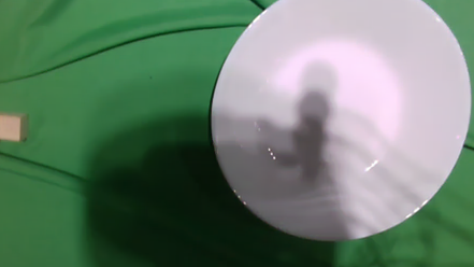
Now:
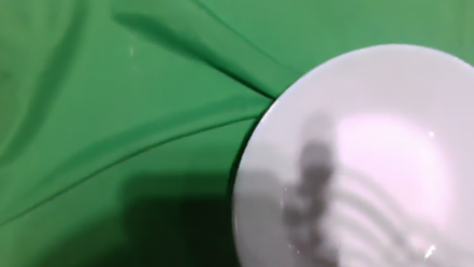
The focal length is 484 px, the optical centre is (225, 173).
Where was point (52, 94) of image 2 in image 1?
out of view
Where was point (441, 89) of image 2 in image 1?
[405, 28]
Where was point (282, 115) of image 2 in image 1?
[268, 25]
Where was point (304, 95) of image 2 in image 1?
[289, 11]
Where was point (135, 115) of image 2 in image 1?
[150, 5]
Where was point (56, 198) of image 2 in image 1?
[76, 63]
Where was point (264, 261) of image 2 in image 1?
[234, 144]
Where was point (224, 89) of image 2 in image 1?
out of view
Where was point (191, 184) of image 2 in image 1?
[187, 72]
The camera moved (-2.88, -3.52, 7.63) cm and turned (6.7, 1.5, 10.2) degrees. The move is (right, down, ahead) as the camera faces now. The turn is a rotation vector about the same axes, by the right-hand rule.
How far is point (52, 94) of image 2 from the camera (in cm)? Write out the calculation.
In image 1: out of view, so can't triangulate
Depth by eye ≈ 29.7 cm
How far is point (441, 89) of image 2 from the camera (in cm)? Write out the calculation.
In image 1: (405, 28)
Lens distortion: small
Without the rotation = (405, 28) rotated by (-6.7, -1.5, -10.2) degrees = (363, 62)
Shift in x = 363 - 441 = -78 px
Pixels from centre = 363 - 225 = 138 px
Depth = (focal length × move right - pixels from centre × move ahead) / shift = (484 × (-2.88) - 138 × 7.63) / (-78) = (-1393.92 - 1052.94) / (-78) = -2446.86 / (-78) = 31.4 cm
